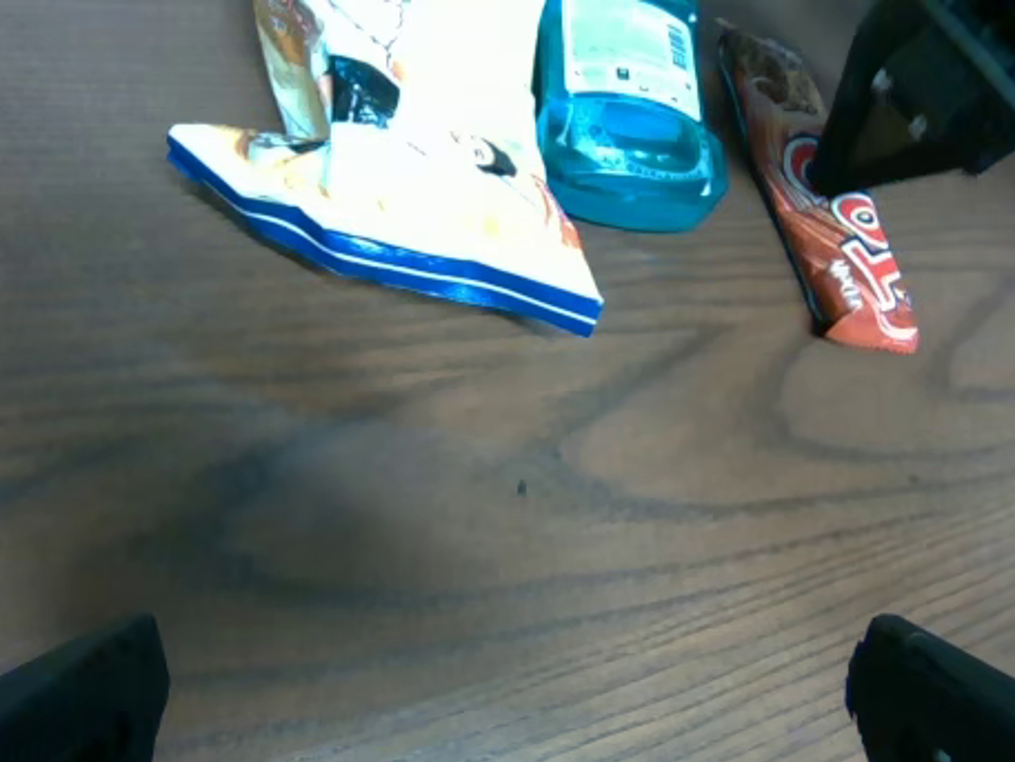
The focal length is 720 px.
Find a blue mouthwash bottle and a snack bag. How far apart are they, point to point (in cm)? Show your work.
Blue mouthwash bottle: at (636, 163), depth ≈ 26.5 cm
Snack bag: at (398, 189), depth ≈ 21.8 cm
Difference across the image ≈ 8.4 cm
Depth difference = 26.5 − 21.8 = 4.7 cm
Straight-line distance = √(difference across the image² + depth difference²) = √(8.4² + 4.7²) = 9.6 cm
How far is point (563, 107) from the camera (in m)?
0.267
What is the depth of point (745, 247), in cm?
31.1
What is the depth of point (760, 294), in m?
0.303
